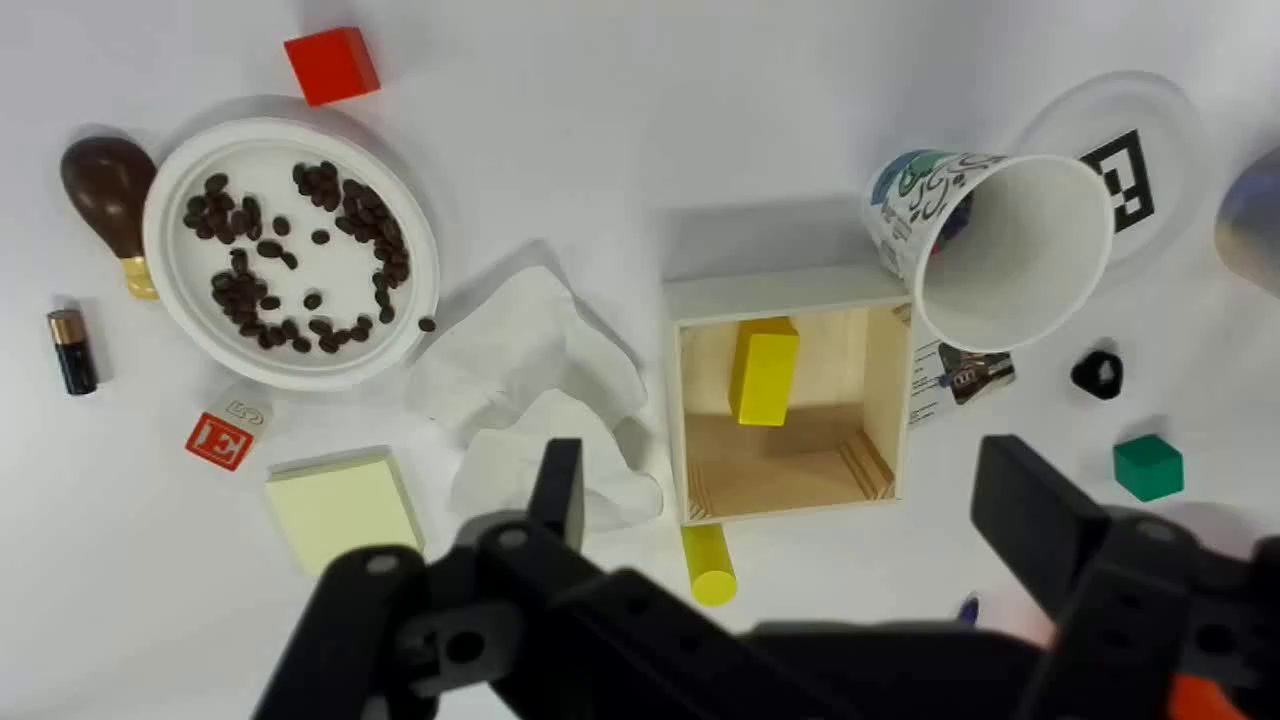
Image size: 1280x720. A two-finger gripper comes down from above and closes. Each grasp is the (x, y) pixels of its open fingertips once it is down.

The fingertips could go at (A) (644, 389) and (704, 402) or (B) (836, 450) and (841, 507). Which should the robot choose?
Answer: B

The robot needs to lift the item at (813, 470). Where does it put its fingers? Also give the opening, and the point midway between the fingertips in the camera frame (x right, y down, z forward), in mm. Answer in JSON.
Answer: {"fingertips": [[797, 250], [815, 326]], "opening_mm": 48, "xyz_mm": [91, -42, 413]}

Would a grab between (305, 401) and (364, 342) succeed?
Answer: No

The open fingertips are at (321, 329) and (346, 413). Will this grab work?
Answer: Yes

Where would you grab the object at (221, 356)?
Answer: [[260, 83], [307, 233]]

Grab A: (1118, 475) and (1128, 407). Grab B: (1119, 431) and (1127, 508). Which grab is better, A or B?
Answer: B

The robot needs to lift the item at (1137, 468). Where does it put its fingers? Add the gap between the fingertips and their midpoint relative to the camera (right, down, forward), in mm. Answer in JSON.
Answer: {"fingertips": [[1109, 494], [1181, 432]], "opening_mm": 62, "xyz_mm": [346, 70, 509]}

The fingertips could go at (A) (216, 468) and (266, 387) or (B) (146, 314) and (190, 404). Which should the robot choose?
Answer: A

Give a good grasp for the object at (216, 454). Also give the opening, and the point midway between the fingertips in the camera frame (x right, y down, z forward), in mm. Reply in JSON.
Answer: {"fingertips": [[191, 402], [274, 446]], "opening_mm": 53, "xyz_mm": [-252, 38, 450]}

